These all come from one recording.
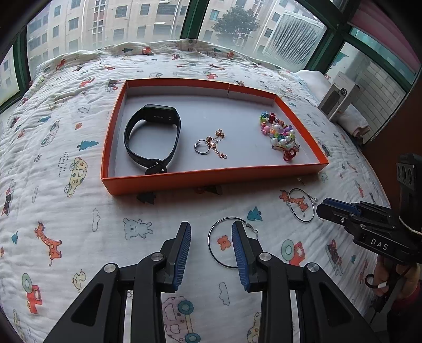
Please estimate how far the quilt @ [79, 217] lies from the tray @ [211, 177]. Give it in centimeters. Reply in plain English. ~13.5 centimeters
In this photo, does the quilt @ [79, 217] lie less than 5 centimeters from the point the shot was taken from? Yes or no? No
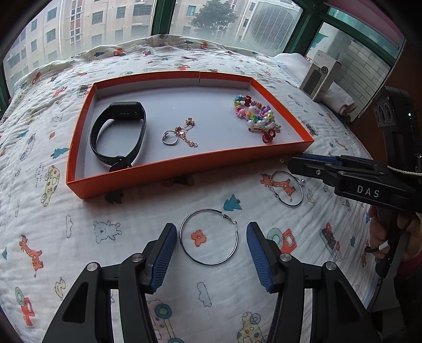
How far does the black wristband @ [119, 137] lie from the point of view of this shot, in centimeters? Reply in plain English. Looks like 15.9 centimeters.
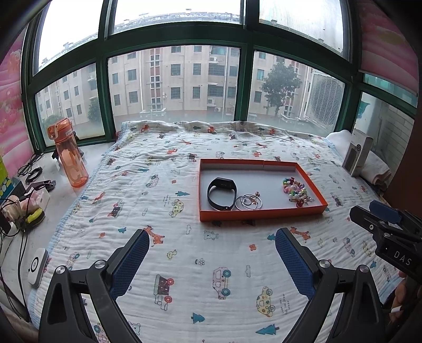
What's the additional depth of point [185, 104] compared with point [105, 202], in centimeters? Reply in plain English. Point [185, 104] is 29.4 centimeters farther back.
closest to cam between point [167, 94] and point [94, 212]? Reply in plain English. That would be point [94, 212].
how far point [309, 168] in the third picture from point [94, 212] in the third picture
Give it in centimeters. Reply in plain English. My estimate is 64.7 centimeters.
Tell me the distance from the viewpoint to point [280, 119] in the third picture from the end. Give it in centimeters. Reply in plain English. It's 28.6 centimeters away.
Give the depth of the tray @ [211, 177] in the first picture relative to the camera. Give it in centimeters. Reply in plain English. I'd say 15.1 centimeters.
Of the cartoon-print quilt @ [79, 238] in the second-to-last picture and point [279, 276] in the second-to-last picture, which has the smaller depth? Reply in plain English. point [279, 276] in the second-to-last picture
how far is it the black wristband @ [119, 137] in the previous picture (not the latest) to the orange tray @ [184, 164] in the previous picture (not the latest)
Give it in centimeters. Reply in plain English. It comes to 9.3 centimeters.
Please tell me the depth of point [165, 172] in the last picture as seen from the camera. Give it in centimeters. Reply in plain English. That's 43.3 centimeters.
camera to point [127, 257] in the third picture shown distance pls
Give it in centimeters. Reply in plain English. Maybe 7.4 centimeters.
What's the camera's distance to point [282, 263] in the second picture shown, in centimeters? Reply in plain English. Approximately 6.9 centimeters.
